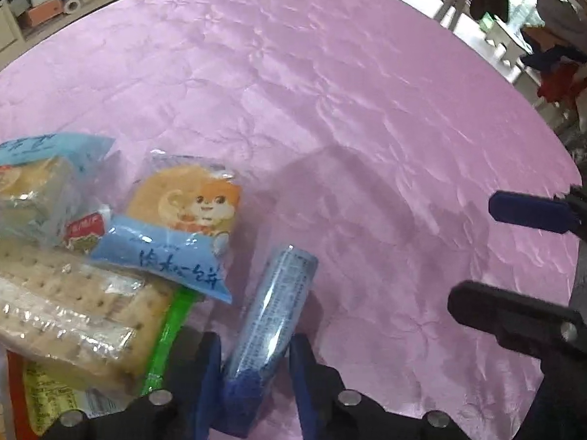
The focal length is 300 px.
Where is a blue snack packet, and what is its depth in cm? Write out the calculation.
Pixel: (273, 321)
Edge pixels: (240, 331), (285, 351)
Span in pixels = sqrt((285 - 240)**2 + (351 - 331)**2) = 49 px
True span ~ 1.9 cm
Distance from the camera = focal length * true span / span in pixels = 300 * 1.9 / 49 = 11.6 cm
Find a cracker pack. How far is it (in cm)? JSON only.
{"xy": [68, 316], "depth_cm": 11.4}
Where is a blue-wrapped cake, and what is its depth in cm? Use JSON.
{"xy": [34, 185], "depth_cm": 12.1}
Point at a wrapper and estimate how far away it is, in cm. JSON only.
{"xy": [190, 209], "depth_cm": 13.0}
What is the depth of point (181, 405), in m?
0.073
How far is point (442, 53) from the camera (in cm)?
23.4
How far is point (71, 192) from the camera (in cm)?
13.6
